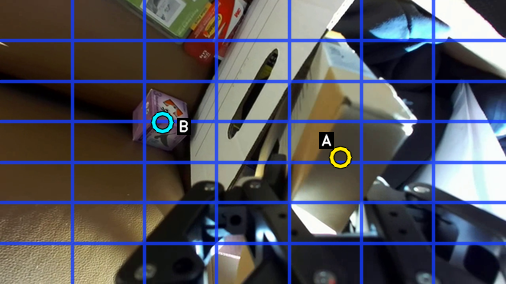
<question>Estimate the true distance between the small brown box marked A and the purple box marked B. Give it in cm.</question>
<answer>~34.1 centimeters</answer>
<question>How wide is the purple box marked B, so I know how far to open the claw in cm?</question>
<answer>~9.7 centimeters</answer>
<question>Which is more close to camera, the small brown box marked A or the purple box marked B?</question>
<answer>the small brown box</answer>
